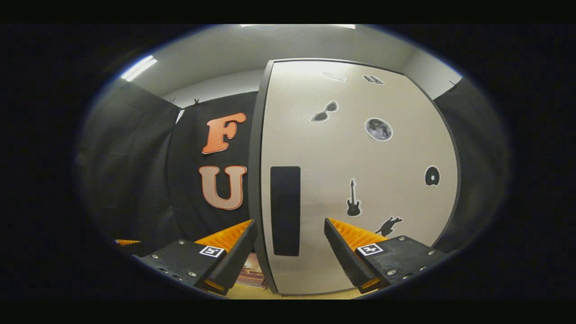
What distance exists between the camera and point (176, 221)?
0.57 meters

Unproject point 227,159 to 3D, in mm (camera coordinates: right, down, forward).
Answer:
(-363, -40, 783)

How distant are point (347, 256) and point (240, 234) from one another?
0.09m

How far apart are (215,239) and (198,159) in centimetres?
86.6

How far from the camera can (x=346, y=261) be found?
0.238 ft

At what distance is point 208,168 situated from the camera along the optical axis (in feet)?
2.50

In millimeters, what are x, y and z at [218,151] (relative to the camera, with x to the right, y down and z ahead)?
(-427, -98, 796)

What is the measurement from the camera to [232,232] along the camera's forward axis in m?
0.11

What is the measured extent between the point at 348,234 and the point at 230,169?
0.77 meters

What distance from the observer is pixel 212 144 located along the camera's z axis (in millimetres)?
812

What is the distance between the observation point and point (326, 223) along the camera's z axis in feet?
0.45

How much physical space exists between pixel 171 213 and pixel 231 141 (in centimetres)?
62.3

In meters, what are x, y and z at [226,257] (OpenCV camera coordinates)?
(-0.040, 0.066, 0.067)

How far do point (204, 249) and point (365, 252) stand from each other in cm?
10.0

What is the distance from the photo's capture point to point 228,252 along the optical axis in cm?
7.4

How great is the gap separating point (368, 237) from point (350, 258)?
0.03 meters

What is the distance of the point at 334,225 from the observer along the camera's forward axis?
12.5cm

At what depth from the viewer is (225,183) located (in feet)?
2.47
